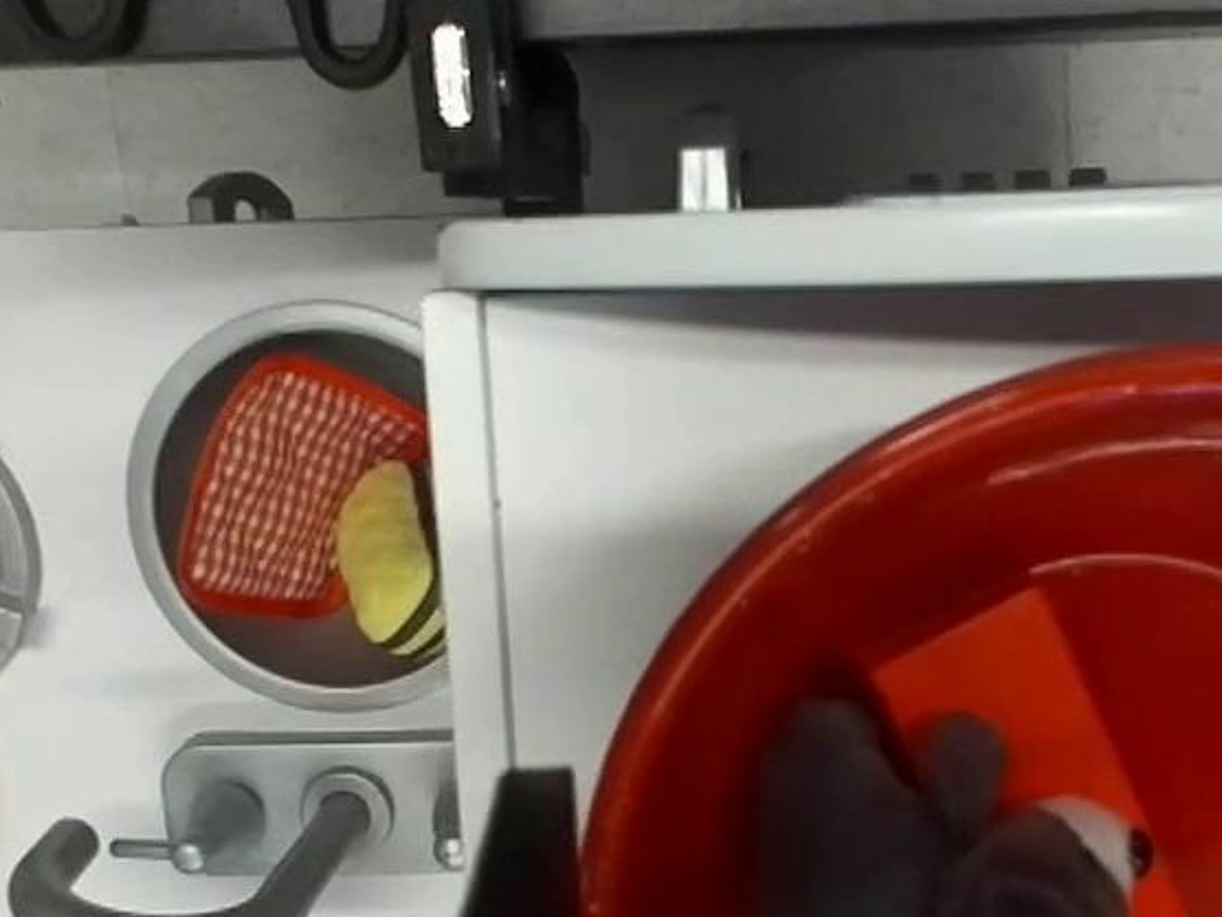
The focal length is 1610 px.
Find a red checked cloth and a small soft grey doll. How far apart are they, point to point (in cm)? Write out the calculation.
Red checked cloth: pixel (319, 425), depth ~ 64.5 cm
Small soft grey doll: pixel (943, 909), depth ~ 21.6 cm
Difference in the image plane ~ 23.0 cm
Depth difference = 64.5 - 21.6 = 42.9 cm
Distance = sqrt(difference in the image plane**2 + depth difference**2) = sqrt(23.0**2 + 42.9**2) = 48.7 cm
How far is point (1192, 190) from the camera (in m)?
0.198
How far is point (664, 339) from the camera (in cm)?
24.5
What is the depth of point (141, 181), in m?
1.040
